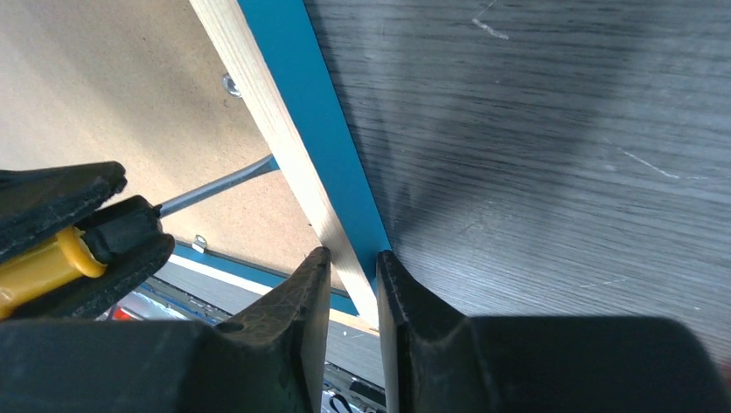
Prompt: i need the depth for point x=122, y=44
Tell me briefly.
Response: Point x=122, y=44 has a depth from the camera of 13.9 cm.

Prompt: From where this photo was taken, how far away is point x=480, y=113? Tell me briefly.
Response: Point x=480, y=113 lies at roughly 9.4 cm from the camera.

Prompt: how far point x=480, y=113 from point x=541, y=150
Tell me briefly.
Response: Measured in 3D, the distance from point x=480, y=113 to point x=541, y=150 is 1.8 cm.

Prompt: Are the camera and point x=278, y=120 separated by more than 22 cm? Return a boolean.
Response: false

